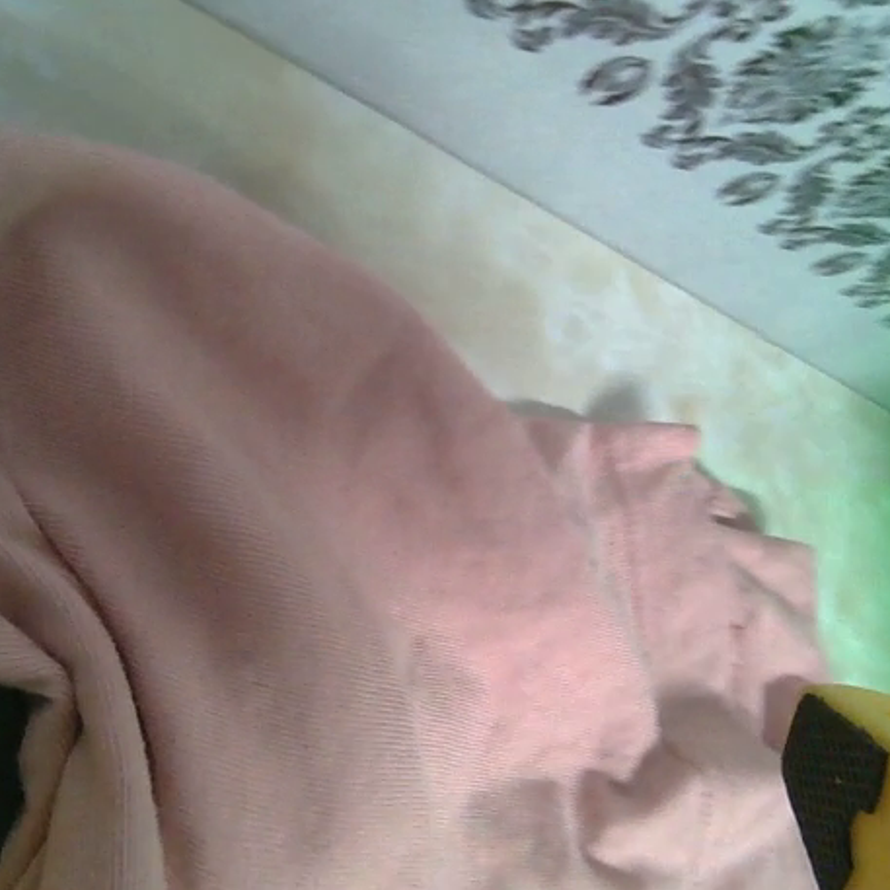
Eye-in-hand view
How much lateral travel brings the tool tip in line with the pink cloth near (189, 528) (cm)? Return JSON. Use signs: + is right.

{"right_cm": -3.0}

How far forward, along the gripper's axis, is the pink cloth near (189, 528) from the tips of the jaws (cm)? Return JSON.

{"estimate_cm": 2.1}

